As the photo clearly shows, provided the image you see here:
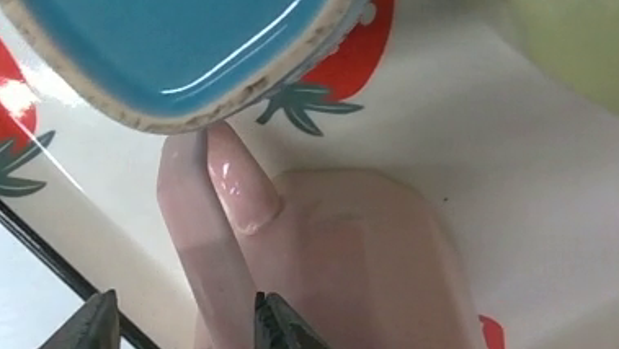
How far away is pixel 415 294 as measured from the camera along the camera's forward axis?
0.603 ft

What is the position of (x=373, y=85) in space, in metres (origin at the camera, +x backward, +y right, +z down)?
(-0.215, 0.018, -0.026)

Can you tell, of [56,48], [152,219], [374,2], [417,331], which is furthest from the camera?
[152,219]

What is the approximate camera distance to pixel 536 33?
0.404ft

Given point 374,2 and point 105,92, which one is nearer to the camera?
point 105,92

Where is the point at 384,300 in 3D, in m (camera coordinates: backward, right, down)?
(-0.178, 0.018, 0.032)

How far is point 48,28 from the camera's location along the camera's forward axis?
0.332 feet

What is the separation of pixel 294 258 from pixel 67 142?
89 mm

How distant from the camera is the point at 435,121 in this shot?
22.0 cm

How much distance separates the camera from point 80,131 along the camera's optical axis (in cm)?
21.8

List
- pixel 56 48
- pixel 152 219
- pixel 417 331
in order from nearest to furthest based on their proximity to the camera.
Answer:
pixel 56 48 < pixel 417 331 < pixel 152 219

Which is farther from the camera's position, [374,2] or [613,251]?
[613,251]

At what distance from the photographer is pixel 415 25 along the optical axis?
0.208 metres

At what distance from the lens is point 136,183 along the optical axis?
22.6 cm

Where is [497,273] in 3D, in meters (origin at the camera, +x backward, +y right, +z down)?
(-0.243, 0.060, 0.033)

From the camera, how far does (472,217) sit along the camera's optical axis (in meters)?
0.234

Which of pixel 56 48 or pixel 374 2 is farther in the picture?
pixel 374 2

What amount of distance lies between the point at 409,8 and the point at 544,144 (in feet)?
0.192

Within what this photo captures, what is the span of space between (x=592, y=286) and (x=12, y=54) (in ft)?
0.653

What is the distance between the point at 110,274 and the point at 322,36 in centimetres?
15.9

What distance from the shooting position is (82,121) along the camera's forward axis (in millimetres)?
217

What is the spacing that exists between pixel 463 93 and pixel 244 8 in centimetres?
12.7

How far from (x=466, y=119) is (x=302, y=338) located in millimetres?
124
